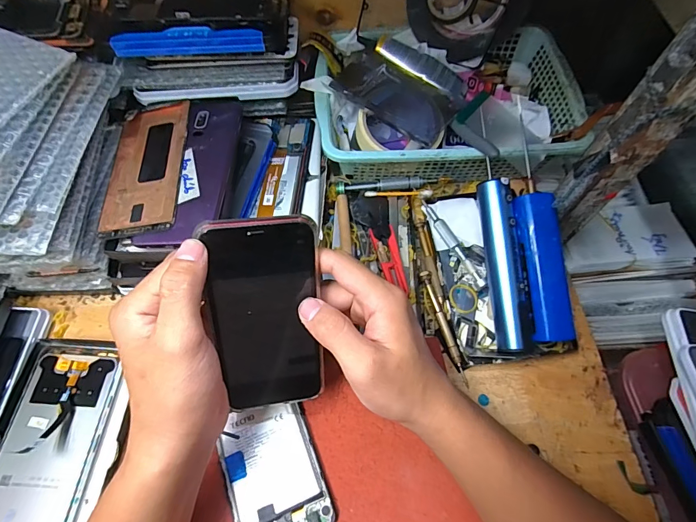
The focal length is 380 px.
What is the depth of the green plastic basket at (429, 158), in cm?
42.1
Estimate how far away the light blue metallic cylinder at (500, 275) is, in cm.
34.3
